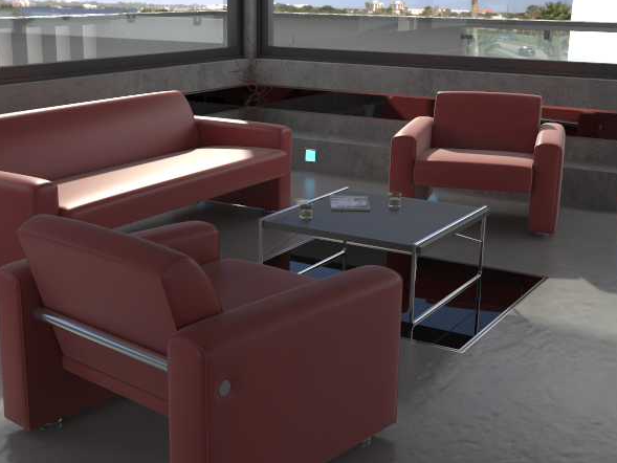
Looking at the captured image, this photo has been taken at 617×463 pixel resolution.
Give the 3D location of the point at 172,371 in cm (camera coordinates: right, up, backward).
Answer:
(-42, -43, -283)

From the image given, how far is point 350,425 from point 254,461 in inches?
20.1

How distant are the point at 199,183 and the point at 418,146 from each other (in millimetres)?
1687

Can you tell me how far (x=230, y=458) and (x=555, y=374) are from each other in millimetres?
1909

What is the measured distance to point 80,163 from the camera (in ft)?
20.0

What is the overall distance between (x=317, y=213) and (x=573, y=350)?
1625mm

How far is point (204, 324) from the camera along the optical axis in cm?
286

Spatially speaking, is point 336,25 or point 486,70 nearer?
point 486,70

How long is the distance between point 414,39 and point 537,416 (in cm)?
531

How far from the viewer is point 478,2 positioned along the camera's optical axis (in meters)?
8.13

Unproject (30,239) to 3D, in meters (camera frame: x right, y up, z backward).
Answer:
(-0.97, -0.03, -3.23)

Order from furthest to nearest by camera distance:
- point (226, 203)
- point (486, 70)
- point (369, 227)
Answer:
point (486, 70)
point (226, 203)
point (369, 227)

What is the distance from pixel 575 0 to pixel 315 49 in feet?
8.10

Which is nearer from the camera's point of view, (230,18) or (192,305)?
(192,305)

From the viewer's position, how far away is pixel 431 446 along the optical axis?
3537mm

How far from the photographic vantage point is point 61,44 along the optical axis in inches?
283

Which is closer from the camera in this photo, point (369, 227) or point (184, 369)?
point (184, 369)

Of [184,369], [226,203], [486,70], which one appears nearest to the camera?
[184,369]

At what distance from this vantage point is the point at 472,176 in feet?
21.1

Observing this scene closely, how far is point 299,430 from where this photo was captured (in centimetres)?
312

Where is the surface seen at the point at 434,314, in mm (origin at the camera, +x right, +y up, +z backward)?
(669, -444, -4967)

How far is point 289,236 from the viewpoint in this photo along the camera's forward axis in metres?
6.45

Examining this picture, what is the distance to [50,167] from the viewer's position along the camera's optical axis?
5.87m
